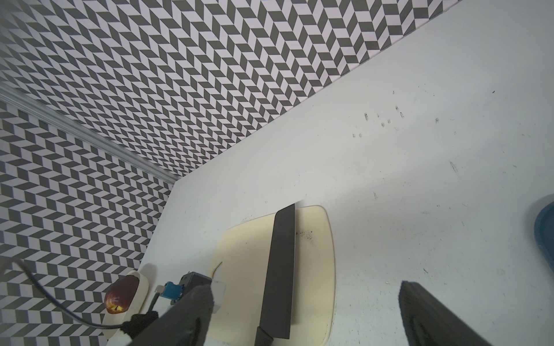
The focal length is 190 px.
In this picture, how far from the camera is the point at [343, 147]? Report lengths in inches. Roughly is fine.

14

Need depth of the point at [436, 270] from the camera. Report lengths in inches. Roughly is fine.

8

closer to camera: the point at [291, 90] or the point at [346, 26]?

point at [346, 26]

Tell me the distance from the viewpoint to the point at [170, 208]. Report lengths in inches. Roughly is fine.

28

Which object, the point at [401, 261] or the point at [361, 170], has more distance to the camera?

point at [361, 170]

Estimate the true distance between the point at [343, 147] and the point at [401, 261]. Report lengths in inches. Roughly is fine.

8

